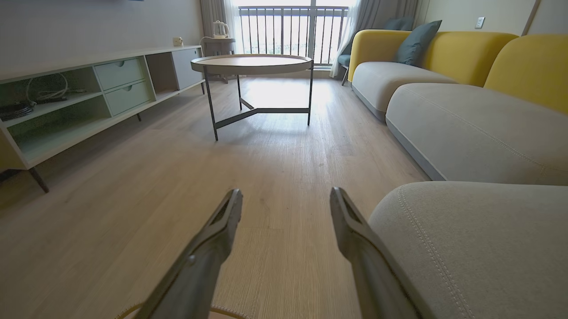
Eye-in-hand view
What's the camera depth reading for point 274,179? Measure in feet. approximately 3.4 feet
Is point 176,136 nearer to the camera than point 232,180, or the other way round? point 232,180
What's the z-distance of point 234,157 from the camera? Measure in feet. approximately 4.1 feet
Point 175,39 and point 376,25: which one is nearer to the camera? point 175,39
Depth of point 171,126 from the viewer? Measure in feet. approximately 5.5 feet
